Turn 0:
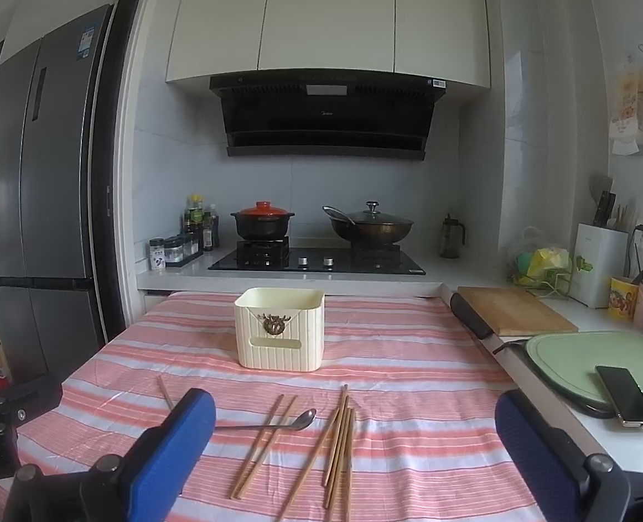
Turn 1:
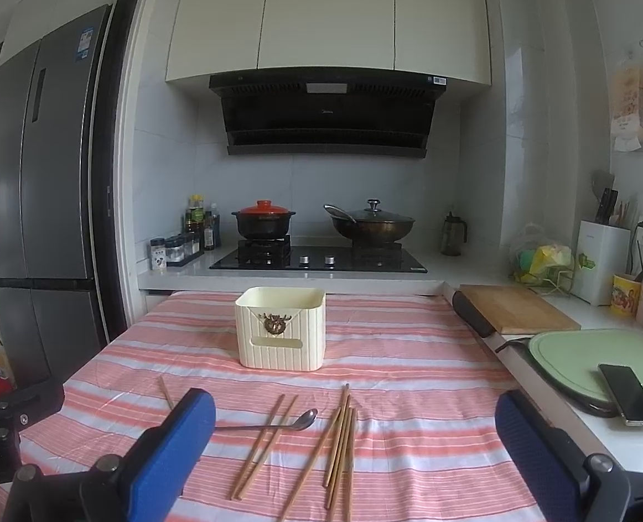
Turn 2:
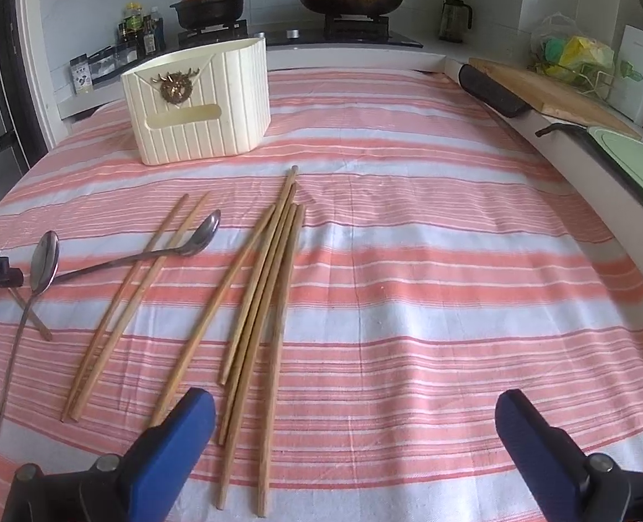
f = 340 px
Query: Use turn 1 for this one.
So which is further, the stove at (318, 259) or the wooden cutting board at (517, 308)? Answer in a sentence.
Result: The stove, it's more distant.
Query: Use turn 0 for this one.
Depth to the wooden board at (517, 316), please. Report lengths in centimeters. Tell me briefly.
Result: 67.5 centimetres from the camera.
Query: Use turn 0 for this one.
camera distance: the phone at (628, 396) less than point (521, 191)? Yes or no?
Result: yes
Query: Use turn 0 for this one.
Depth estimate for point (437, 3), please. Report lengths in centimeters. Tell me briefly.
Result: 101.3 centimetres from the camera.
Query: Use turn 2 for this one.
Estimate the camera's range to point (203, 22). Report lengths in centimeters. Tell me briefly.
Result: 79.0 centimetres from the camera.
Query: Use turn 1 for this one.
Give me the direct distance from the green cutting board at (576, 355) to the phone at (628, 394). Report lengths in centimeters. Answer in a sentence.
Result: My estimate is 15.5 centimetres.
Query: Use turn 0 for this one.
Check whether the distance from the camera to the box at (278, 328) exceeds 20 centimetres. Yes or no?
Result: yes
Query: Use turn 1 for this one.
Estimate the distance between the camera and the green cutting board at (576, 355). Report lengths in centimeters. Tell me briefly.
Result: Somewhere near 46.8 centimetres.
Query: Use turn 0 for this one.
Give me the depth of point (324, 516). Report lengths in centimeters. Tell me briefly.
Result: 29.0 centimetres, roughly.
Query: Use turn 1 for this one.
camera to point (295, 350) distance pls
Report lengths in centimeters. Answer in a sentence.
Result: It's roughly 60.1 centimetres from the lens.
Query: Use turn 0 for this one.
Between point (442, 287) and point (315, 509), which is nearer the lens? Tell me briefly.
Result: Point (315, 509), it seems.
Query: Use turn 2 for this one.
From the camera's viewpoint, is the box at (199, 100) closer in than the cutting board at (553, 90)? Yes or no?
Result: yes
